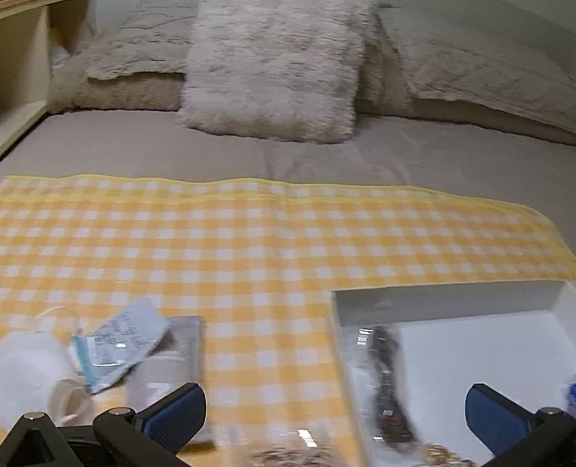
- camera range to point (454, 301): 395 millimeters
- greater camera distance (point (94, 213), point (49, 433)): point (94, 213)
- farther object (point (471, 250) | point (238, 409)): point (471, 250)
